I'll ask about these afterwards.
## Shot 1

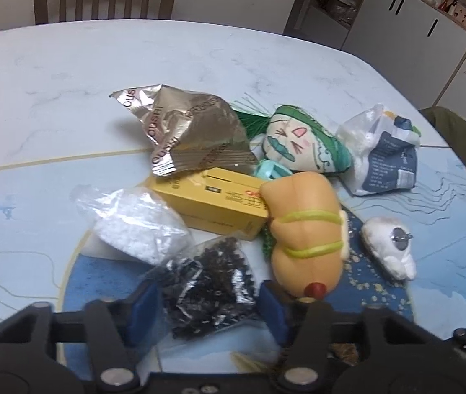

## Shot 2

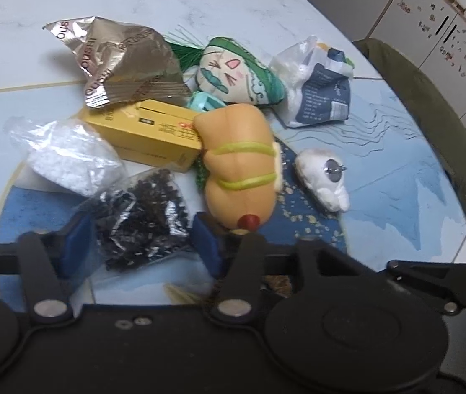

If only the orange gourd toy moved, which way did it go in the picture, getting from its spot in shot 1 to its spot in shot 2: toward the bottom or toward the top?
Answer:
toward the top
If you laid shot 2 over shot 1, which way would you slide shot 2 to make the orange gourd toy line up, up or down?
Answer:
down
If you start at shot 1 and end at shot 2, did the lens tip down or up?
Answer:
down
